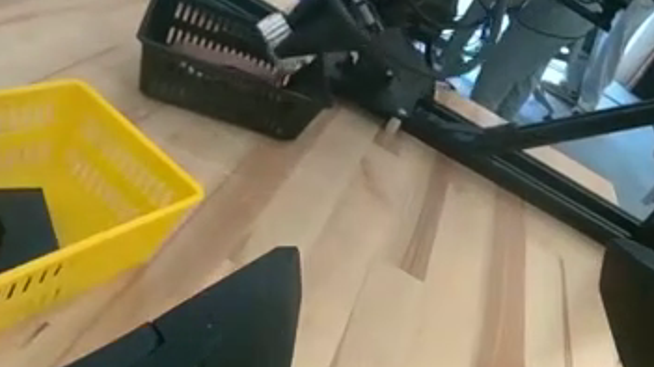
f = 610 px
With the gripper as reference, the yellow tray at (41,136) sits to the left.
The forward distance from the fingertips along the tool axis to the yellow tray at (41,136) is 0.235 meters.
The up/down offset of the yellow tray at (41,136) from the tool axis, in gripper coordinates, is 0.050 meters down.
